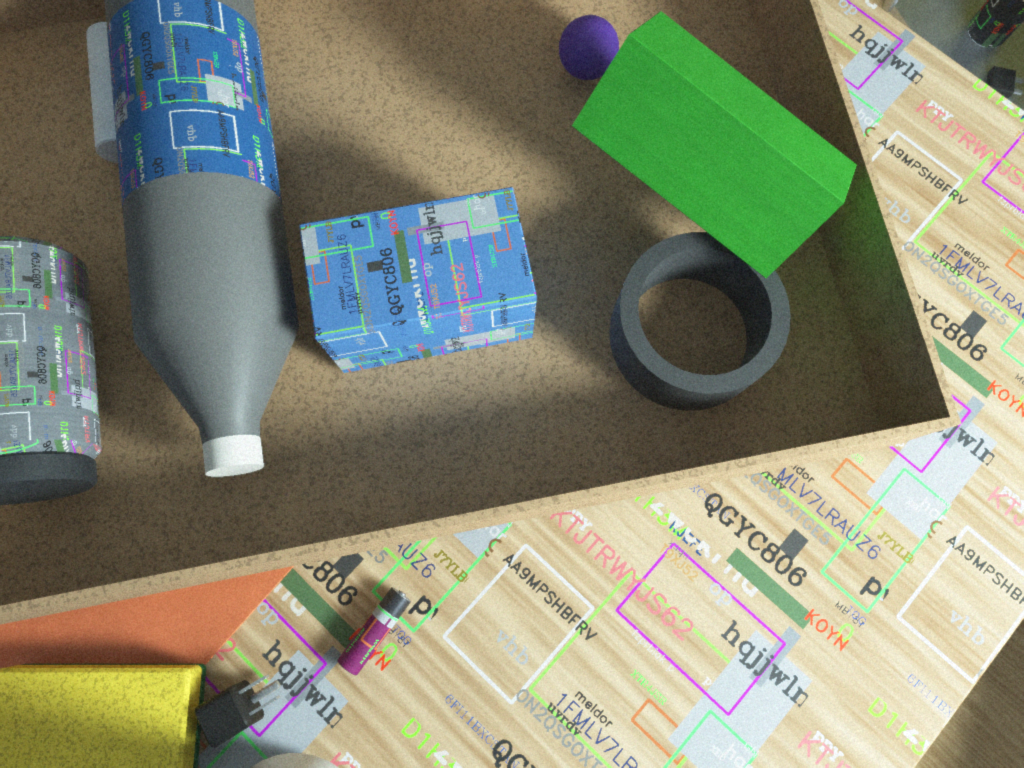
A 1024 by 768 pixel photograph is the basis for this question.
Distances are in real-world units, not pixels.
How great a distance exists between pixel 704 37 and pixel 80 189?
43.4cm

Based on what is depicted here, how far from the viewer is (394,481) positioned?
0.462m

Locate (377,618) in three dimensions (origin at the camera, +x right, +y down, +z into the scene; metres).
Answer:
(-0.076, 0.133, 0.435)

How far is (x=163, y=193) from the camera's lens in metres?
0.410

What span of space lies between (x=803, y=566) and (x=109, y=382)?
436 millimetres

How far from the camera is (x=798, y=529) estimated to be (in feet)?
1.515

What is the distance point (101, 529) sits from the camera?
454mm

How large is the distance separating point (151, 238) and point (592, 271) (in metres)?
0.257

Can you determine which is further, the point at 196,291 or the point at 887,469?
the point at 887,469

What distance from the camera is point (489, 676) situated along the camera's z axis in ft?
1.448

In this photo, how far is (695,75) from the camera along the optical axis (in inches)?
15.62

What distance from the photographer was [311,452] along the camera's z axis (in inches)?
18.32

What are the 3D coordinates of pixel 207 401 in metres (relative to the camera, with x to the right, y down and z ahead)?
(-0.161, 0.009, 0.406)

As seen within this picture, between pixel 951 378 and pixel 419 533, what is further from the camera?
pixel 951 378

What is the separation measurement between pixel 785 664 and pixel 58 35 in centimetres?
62.7

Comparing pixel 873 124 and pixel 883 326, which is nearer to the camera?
pixel 883 326

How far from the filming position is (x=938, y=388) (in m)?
0.405

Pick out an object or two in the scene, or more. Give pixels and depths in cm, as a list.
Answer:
- ball (588, 47): 49.1 cm
